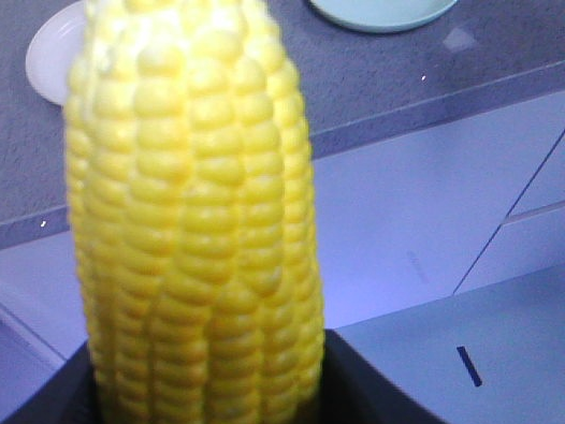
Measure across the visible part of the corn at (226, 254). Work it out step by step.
True span: about 4.3 cm
Opposite edges: (78, 266), (315, 248)
Span in pixels = sqrt((315 - 78)^2 + (266 - 248)^2) = 238 px
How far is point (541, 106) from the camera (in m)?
0.65
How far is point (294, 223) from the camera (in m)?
0.09
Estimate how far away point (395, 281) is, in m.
1.04
